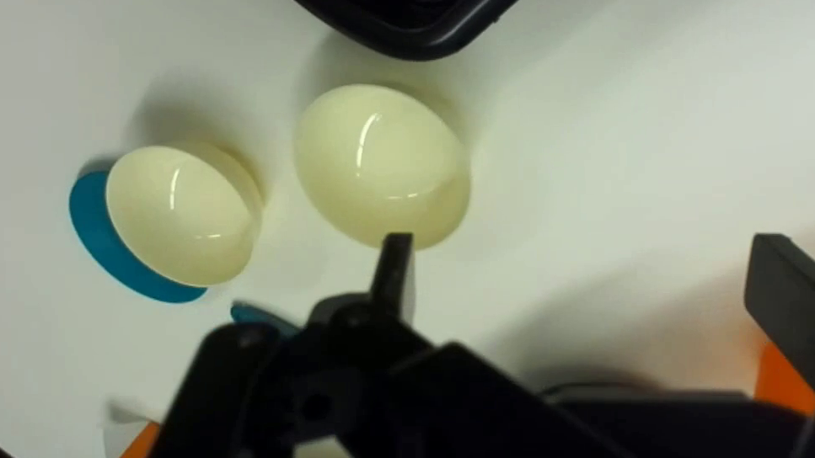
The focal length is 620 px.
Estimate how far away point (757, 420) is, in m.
0.091
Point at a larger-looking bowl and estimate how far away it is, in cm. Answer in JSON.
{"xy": [380, 164], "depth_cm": 30.4}
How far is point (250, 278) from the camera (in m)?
0.379
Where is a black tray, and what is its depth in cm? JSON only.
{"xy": [421, 29], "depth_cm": 23.5}
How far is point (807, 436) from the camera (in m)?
0.077
